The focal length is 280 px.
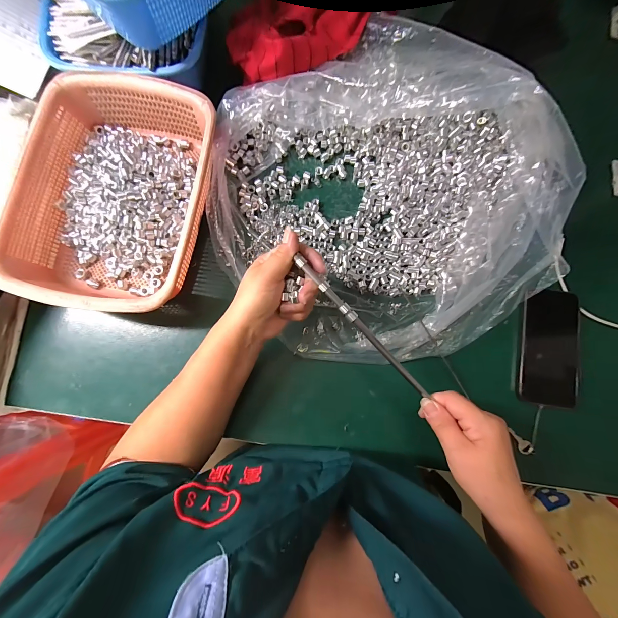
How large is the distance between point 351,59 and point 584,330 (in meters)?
0.564

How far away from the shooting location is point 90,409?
0.360m

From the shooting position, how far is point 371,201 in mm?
411

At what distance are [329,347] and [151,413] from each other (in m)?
0.219

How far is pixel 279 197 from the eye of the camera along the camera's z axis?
0.415m

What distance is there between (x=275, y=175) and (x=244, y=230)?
0.098 meters

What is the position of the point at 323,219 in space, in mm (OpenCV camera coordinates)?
(22, -130, 405)

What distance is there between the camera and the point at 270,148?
0.419 meters

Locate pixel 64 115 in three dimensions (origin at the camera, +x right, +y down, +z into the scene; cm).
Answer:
(-31.8, -25.2, 36.7)

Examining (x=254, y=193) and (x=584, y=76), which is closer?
(x=254, y=193)

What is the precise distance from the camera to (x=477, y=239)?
38.9 centimetres

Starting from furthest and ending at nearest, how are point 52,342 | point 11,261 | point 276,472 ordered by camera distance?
point 52,342
point 11,261
point 276,472

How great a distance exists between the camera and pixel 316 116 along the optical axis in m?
0.413

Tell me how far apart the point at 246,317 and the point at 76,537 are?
0.197m

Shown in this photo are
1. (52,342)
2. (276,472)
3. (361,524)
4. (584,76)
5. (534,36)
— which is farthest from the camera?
(584,76)

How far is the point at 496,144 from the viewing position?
38.2 cm

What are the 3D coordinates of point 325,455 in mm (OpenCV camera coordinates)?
(16, 140, 268)

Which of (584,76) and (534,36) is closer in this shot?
(534,36)

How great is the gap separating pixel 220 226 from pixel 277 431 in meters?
0.284

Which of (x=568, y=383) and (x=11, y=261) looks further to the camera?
(x=568, y=383)

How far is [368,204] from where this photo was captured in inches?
16.14

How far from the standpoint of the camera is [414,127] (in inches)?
16.32

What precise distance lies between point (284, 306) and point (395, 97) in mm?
356
